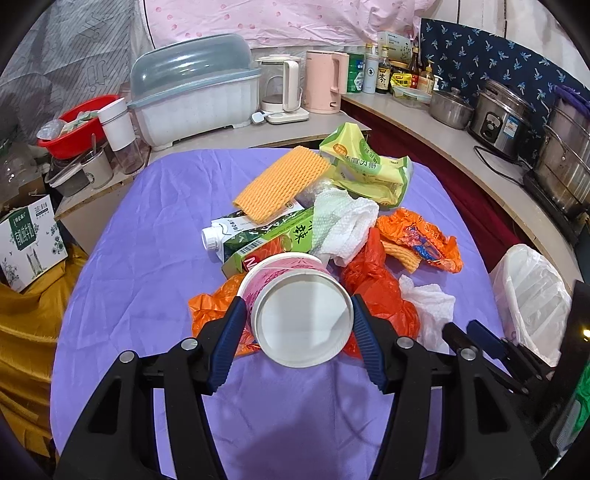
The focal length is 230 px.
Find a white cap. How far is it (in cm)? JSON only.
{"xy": [212, 235], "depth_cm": 25.3}
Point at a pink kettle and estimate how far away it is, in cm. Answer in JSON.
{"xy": [326, 69], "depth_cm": 60.3}
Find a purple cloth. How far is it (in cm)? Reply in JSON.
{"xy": [279, 422], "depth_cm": 16.3}
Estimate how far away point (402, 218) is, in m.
0.27
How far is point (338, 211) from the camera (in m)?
0.26
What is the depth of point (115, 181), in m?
0.46
